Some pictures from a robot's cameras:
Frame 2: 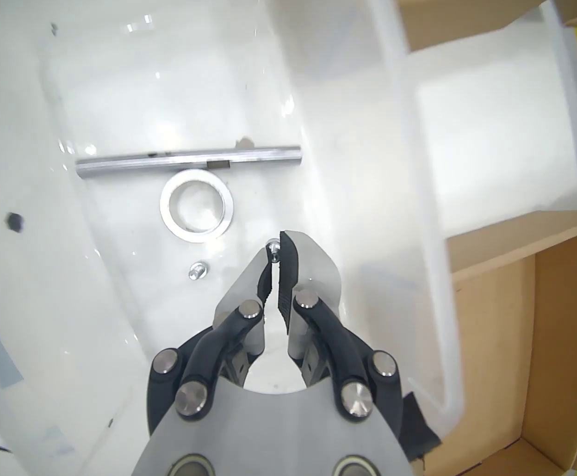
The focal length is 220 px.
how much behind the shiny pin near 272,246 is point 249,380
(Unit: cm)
~7.0 cm.
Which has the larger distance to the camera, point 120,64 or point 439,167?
Point 439,167.
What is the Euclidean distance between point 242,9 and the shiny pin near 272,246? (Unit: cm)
~18.6 cm.
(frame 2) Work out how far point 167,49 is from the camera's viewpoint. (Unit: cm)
~15.5 cm.
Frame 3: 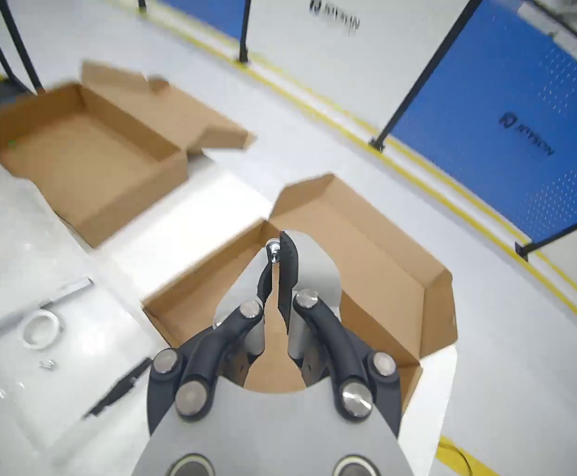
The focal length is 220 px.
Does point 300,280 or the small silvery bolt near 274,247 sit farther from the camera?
The small silvery bolt near 274,247.
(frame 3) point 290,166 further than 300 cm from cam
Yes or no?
No.
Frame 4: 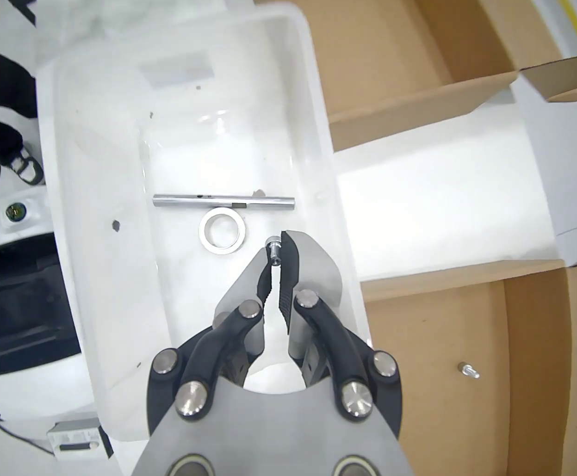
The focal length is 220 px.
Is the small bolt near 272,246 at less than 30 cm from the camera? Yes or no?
Yes.
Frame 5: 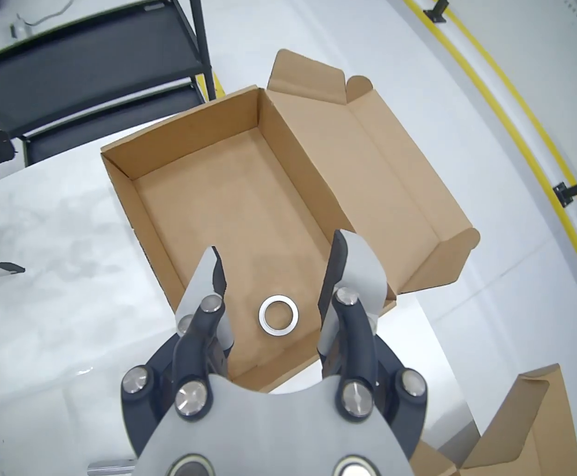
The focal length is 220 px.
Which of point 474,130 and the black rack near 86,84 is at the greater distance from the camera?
Point 474,130.
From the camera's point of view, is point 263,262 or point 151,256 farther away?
Point 263,262.
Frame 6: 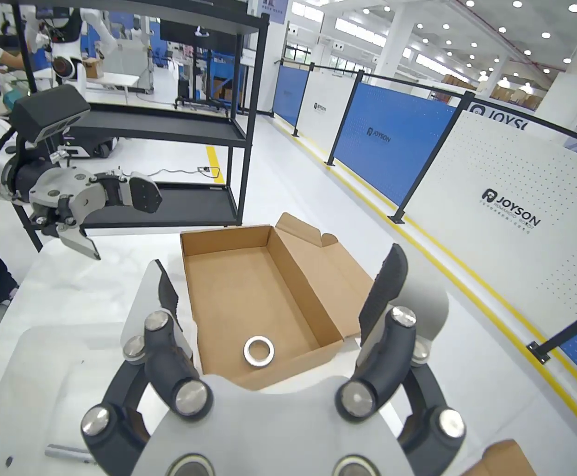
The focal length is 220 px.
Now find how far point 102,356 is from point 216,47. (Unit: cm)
~373.2 cm.
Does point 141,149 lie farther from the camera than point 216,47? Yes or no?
No.
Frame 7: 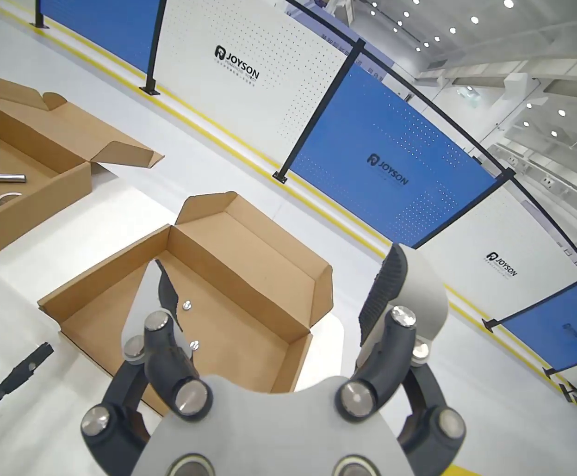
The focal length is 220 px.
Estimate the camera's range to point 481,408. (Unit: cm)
~139.8 cm.
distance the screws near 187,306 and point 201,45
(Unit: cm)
~189.7 cm.
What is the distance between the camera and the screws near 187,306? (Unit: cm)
~36.9 cm.
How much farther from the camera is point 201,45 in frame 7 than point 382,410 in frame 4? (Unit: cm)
143.4 cm.
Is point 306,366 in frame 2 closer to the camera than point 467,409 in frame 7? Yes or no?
Yes.
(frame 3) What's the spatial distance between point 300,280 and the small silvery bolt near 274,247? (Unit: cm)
~3.3 cm.
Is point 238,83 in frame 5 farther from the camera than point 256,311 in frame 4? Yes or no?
Yes.
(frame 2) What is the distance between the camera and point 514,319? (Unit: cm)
~23.2 cm.
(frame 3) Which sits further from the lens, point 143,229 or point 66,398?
Point 143,229.
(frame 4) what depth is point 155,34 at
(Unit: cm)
~15.7 cm.
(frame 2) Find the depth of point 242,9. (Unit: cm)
~16.0 cm.
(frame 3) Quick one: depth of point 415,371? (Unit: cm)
~30.6 cm.
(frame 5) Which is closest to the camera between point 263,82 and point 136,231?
Point 136,231.
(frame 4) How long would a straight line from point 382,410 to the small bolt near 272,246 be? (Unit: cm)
~8.3 cm.
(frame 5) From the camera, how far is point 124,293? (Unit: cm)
~28.1 cm.
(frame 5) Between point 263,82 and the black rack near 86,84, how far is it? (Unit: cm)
~69.0 cm.
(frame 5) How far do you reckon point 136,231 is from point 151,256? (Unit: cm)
~3.1 cm.
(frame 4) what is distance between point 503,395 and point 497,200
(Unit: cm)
~23.3 cm.
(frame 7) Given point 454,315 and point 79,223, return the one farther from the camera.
Point 454,315.
